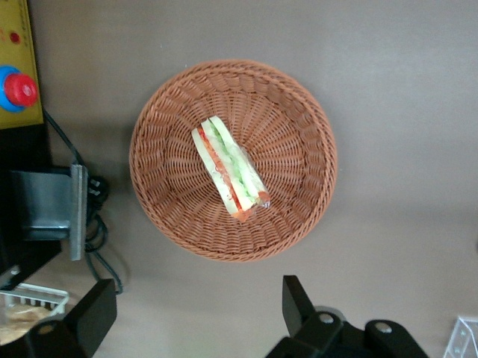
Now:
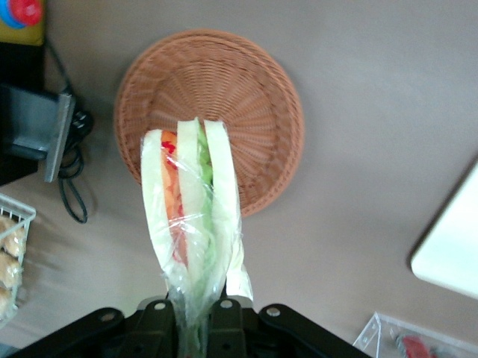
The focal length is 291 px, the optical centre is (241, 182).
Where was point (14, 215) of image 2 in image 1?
[47, 303]
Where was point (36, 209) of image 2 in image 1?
[67, 291]
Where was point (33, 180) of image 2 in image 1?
[59, 261]
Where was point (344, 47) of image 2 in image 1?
[351, 43]
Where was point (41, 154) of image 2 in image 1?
[63, 232]
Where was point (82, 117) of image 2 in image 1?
[97, 184]
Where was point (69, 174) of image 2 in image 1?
[95, 246]
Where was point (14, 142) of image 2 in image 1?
[33, 226]
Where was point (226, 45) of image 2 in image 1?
[231, 72]
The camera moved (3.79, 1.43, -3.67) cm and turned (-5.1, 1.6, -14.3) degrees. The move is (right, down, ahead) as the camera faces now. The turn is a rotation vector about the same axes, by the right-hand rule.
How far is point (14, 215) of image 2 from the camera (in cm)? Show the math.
In image 1: (47, 303)
Lens distortion: small
With the camera's turn undone = (47, 303) rotated by (5.1, -1.6, 14.3) degrees = (19, 224)
Parallax in y = 224 − 215 = 9 px, too small to triangulate
Estimated depth ≈ 59.4 cm
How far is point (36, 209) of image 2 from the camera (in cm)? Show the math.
In image 1: (67, 291)
Lens distortion: small
With the camera's turn undone = (67, 291) rotated by (5.1, -1.6, 14.3) degrees = (41, 218)
Parallax in y = 218 − 209 = 9 px, too small to triangulate
Estimated depth ≈ 59.8 cm
